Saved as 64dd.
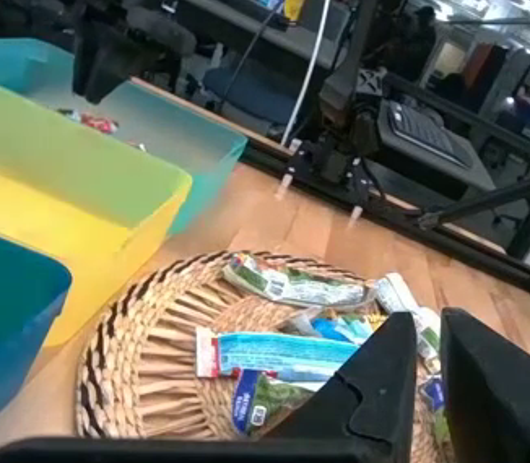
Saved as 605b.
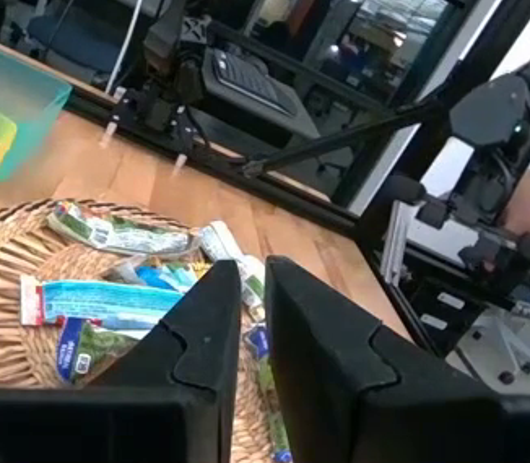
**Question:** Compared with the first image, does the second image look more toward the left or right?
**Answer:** right

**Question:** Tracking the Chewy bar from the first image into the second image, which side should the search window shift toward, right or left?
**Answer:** left

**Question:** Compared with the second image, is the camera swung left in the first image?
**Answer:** yes

